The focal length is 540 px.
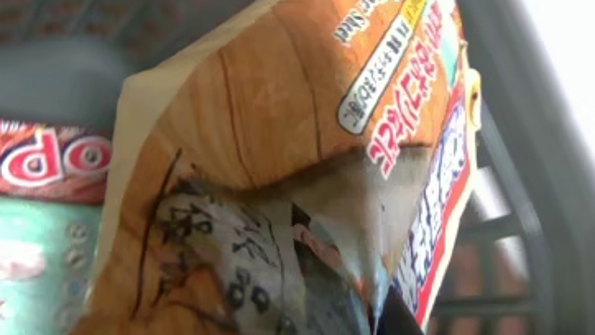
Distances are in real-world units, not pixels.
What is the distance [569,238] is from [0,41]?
1.025 ft

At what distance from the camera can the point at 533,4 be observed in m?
0.492

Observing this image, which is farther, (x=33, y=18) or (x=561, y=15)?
(x=561, y=15)

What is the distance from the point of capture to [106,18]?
0.331m

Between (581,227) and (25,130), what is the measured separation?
0.298 m

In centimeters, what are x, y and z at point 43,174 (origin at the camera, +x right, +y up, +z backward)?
(-14.5, -0.4, -31.7)

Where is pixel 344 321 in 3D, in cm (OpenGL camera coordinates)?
(0.7, -2.2, -7.9)

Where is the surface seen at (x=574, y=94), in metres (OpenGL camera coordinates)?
(0.276, 0.073, -0.509)

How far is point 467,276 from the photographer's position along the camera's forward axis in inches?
9.60

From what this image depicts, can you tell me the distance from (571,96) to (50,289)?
1.568 feet

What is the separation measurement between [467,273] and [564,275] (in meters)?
0.042

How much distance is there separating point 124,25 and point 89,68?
0.045 metres

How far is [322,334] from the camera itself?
77 mm

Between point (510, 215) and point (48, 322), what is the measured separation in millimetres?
242

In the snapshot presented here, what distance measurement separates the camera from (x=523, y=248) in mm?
226

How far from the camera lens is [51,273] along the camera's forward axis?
1.004ft

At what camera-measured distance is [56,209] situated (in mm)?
317

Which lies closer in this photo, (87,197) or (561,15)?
(87,197)

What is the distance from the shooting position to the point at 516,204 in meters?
0.221

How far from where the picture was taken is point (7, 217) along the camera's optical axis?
0.301 m
